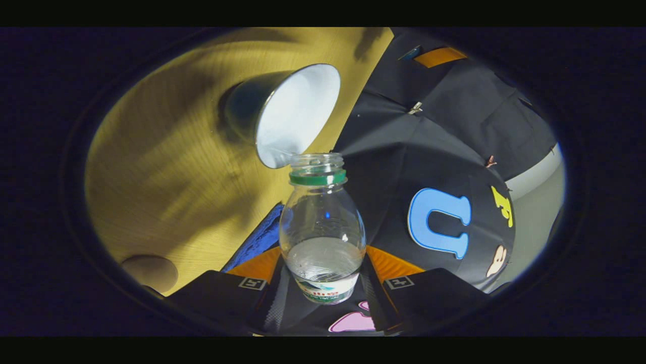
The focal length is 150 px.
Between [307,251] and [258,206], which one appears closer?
[307,251]

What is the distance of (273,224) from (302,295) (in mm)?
226

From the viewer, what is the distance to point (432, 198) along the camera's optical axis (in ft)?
1.480

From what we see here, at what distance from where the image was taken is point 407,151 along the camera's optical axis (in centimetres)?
52.0

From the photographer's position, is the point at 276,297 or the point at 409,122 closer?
the point at 276,297

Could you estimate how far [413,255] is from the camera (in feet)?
1.171

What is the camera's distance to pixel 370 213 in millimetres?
481

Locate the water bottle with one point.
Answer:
(321, 237)

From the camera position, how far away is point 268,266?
0.096m

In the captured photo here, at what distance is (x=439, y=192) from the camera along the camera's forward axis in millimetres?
446

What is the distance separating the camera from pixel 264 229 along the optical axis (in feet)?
0.970

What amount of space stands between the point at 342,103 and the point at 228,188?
1.148ft

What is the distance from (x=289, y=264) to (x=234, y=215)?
0.403ft

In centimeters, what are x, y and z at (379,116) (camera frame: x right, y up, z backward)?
(24.4, 38.1, -54.3)

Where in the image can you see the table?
[176,167]

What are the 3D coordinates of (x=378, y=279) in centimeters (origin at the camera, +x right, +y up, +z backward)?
(3.5, -6.2, -7.8)

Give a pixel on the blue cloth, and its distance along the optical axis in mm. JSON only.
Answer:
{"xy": [260, 237], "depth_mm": 289}

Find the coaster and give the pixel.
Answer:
(150, 272)

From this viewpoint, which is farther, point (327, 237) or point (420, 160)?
point (420, 160)

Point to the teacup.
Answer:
(295,114)

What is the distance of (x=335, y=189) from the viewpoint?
96 mm

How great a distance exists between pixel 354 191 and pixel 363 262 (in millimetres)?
484
